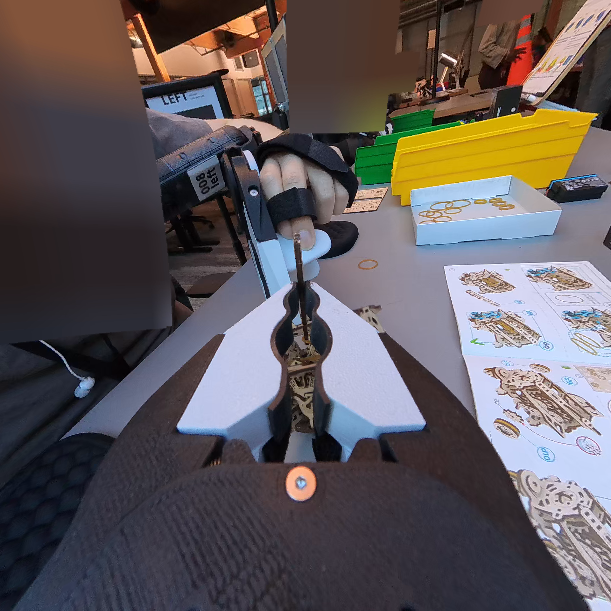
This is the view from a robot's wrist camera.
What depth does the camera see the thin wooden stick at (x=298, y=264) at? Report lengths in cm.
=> 14.2 centimeters.
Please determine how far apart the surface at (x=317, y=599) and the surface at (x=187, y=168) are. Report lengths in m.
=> 0.255 meters.
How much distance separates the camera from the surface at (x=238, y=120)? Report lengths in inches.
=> 14.0 inches.
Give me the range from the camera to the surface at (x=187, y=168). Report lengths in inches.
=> 8.4 inches.
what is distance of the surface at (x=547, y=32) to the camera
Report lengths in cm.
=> 367.9 centimeters.
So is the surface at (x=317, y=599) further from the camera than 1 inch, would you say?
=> Yes.
